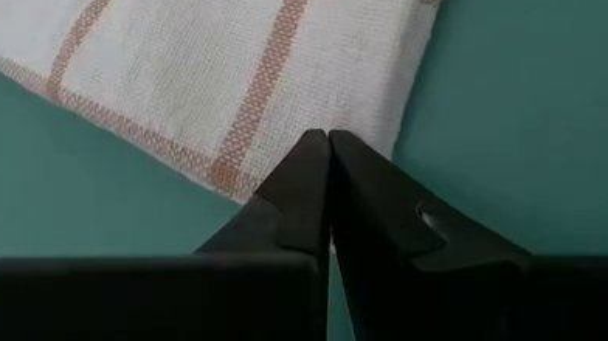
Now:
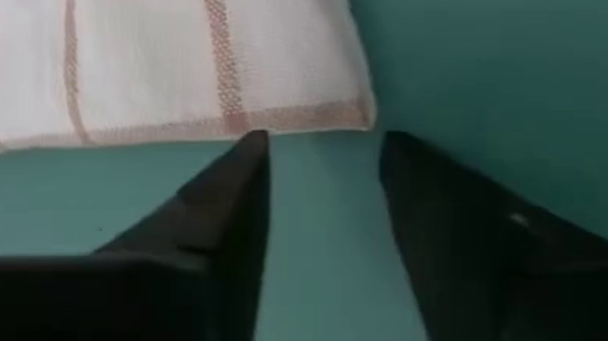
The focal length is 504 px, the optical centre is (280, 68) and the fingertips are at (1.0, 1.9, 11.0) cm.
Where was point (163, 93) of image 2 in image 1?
[168, 103]
